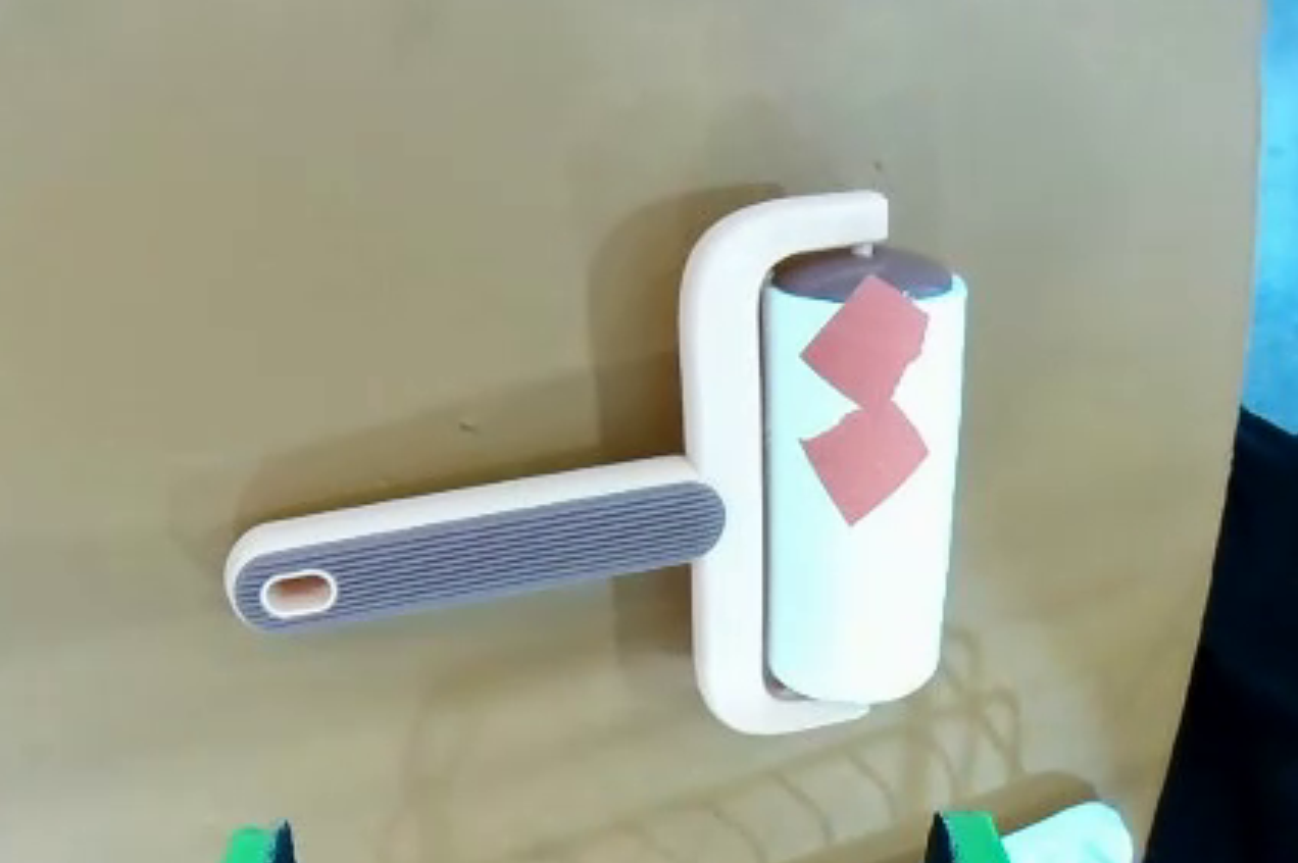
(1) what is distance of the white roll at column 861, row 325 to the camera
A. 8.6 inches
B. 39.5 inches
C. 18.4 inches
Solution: A
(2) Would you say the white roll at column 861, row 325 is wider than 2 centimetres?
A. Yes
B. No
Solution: A
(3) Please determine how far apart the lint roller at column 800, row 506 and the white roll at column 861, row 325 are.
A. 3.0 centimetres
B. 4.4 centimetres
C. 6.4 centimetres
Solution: B
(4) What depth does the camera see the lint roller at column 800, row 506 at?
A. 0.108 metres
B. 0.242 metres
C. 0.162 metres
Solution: B
